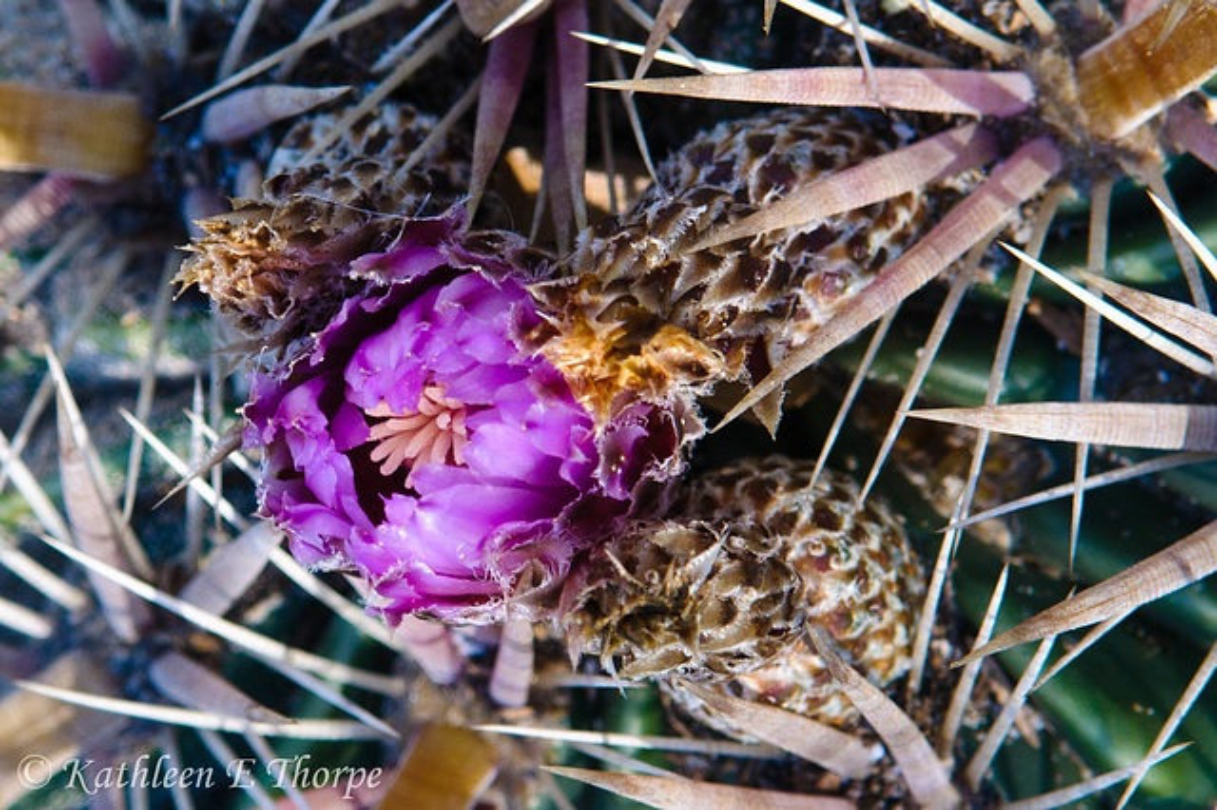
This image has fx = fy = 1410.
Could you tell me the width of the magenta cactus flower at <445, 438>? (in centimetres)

about 3.6 centimetres

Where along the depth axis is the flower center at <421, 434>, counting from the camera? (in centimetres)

about 15.0 centimetres

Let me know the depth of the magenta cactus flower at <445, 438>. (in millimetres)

about 150 millimetres

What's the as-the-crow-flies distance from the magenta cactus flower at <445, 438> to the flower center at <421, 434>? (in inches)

about 0.1 inches

